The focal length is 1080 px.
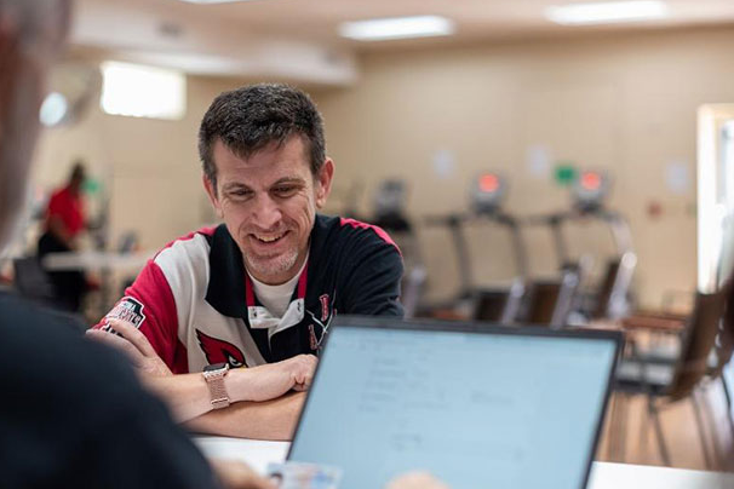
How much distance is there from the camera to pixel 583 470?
3.60 ft

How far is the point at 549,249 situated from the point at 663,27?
2.63 m

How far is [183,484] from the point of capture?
65cm

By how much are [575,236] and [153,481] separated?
37.1 feet

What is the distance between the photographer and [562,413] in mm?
1129

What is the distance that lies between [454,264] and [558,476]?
37.2 ft

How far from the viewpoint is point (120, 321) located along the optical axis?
6.58 ft

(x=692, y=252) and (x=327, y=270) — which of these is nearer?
(x=327, y=270)

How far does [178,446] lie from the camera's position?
2.17ft

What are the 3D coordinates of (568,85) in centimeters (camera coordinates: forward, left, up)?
(1170, -218, 172)

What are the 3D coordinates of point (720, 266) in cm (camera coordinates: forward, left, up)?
(92, -30, -2)

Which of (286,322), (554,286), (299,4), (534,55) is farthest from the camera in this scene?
(534,55)

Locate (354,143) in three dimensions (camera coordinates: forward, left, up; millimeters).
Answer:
(13016, 152, 1213)

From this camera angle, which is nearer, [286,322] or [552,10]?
[286,322]

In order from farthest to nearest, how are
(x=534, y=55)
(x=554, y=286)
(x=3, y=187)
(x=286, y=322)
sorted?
1. (x=534, y=55)
2. (x=554, y=286)
3. (x=286, y=322)
4. (x=3, y=187)

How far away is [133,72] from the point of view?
1136 centimetres

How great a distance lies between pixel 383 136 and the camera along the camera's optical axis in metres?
12.8

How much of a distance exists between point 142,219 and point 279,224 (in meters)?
9.91

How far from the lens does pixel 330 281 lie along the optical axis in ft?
6.83

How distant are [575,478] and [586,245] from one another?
10.8 metres

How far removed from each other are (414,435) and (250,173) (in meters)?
0.95

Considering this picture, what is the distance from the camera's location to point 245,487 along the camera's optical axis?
3.92 ft

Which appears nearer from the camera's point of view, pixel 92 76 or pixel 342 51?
pixel 92 76
